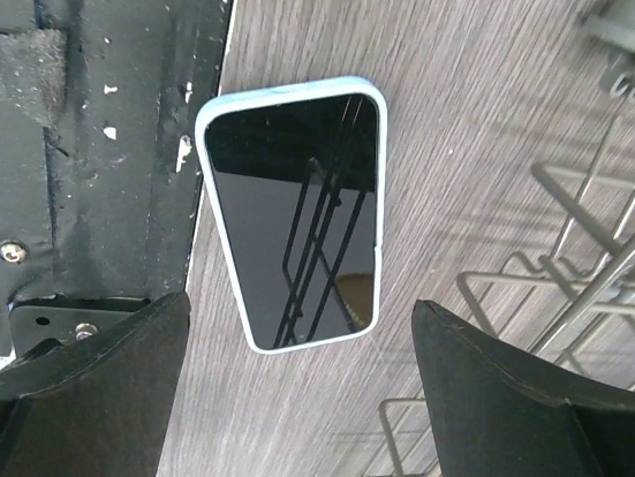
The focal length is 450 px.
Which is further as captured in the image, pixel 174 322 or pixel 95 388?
pixel 174 322

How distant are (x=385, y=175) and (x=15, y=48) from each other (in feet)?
0.493

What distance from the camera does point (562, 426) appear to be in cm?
6.0

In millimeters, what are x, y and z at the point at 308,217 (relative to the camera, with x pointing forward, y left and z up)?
(206, 4, 10)

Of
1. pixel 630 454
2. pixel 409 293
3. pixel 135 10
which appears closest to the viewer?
pixel 630 454

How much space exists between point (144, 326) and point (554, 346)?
31.0 centimetres

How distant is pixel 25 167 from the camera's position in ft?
0.568

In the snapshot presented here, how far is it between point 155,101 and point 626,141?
0.220 metres

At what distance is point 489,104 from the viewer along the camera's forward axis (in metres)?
0.198

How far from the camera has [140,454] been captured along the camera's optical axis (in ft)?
0.336

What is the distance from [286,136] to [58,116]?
8.4cm

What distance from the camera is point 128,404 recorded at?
0.316 ft

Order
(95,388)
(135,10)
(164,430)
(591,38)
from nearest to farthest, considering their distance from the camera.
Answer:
(95,388) → (164,430) → (135,10) → (591,38)

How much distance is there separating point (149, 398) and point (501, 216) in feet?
0.652

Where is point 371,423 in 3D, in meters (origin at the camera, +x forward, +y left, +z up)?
(0.360, -0.044, -0.149)

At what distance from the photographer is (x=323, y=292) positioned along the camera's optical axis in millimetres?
238

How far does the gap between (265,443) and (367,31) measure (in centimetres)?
30.5

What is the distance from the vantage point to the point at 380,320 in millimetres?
279

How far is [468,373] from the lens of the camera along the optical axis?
94mm

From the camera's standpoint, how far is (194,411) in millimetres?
306

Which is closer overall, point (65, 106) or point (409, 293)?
point (65, 106)

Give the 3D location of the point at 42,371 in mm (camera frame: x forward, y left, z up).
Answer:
(79, 50, -24)

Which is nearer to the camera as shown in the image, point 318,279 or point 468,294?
point 318,279
